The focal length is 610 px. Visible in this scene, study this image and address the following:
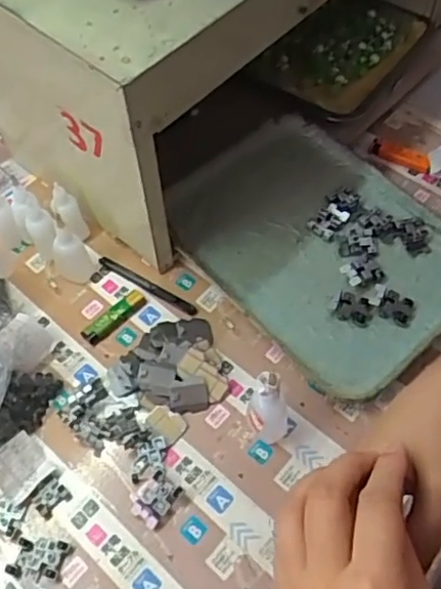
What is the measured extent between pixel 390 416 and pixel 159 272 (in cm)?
42.2

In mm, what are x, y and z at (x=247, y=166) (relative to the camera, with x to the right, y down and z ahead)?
(33, -160, 754)

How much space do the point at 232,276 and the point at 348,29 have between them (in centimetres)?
42.5

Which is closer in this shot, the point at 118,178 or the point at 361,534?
the point at 361,534

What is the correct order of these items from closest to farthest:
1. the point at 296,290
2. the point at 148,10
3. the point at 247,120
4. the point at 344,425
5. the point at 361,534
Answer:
the point at 361,534 → the point at 148,10 → the point at 344,425 → the point at 296,290 → the point at 247,120

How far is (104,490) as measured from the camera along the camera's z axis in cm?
57.7

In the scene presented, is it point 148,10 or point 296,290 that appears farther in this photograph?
point 296,290

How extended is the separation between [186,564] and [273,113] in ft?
1.752

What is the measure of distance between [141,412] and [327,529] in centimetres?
36.2

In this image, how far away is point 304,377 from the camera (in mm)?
622

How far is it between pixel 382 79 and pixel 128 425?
22.69 inches

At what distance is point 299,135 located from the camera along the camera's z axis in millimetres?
772

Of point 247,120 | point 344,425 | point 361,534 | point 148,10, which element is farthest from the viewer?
point 247,120

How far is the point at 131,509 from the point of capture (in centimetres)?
56.3

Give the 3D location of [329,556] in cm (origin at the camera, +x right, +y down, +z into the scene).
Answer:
(4.7, 11.2, 26.8)

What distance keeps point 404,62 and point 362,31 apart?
7.5cm

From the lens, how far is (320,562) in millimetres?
268

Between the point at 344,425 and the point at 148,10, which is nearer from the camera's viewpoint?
the point at 148,10

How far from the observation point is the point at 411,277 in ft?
2.256

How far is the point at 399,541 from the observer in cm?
26.4

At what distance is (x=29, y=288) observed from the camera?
69.6 centimetres

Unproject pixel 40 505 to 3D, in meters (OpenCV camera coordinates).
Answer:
(-0.167, 0.195, 0.567)

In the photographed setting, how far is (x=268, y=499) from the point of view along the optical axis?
0.572 metres
